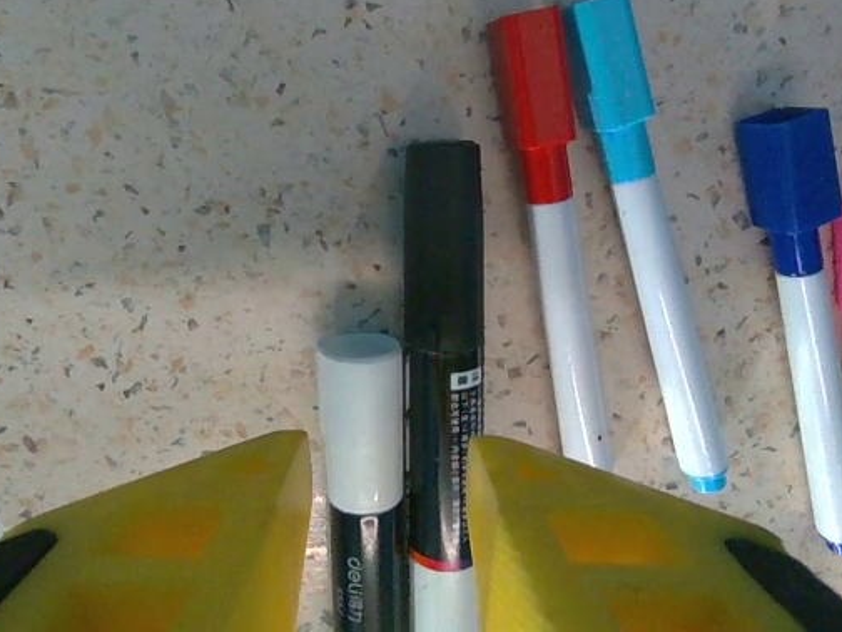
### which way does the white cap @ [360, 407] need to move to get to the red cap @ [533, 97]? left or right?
right

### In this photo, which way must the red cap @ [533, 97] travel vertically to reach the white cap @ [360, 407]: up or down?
down

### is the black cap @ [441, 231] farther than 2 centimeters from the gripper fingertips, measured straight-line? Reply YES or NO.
YES

